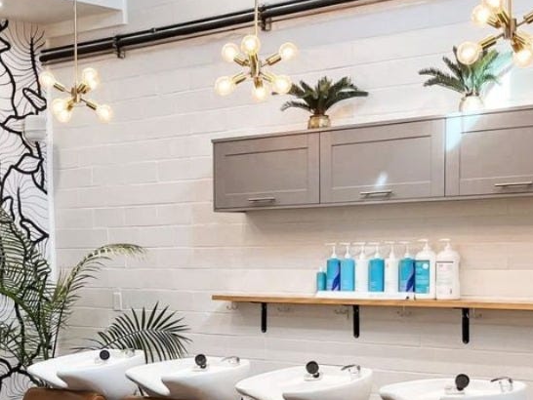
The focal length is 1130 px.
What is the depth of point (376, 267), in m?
5.965
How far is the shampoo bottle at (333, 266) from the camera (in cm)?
617.2
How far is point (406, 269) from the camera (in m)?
5.816
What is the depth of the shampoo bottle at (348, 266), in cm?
609.8
